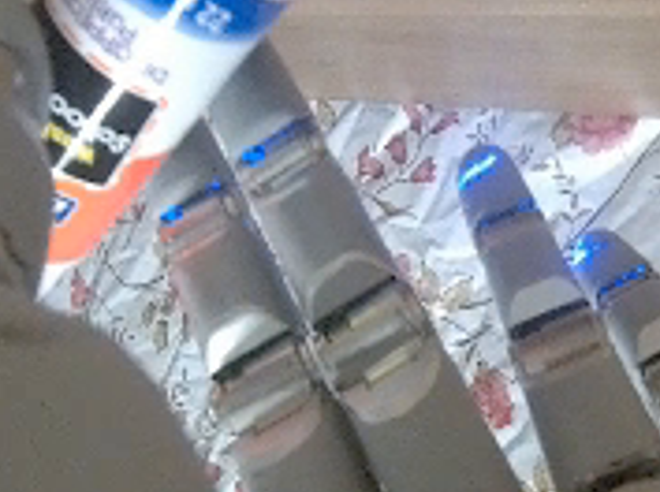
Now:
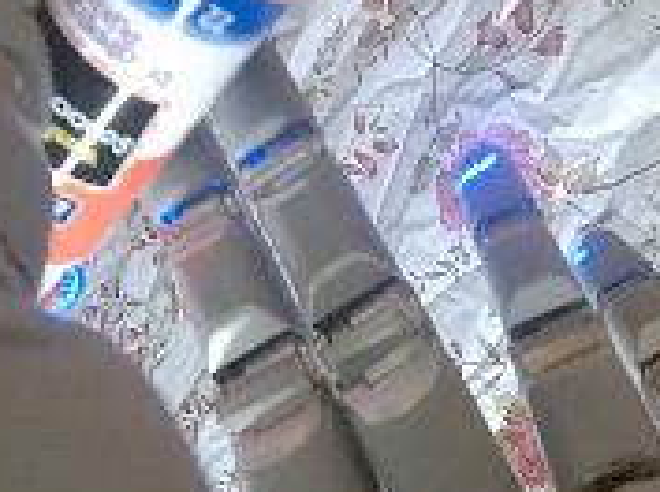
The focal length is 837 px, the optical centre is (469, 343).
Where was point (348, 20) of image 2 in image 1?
hidden
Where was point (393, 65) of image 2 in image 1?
hidden
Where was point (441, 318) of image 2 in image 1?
hidden
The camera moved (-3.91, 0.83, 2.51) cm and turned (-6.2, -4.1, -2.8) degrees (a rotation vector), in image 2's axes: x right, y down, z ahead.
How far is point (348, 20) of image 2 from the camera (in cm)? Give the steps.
Match in image 1: hidden, so can't triangulate
Estimated depth: about 66.2 cm
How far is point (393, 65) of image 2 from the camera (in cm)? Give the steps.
Match in image 1: hidden, so can't triangulate
Estimated depth: about 64.2 cm
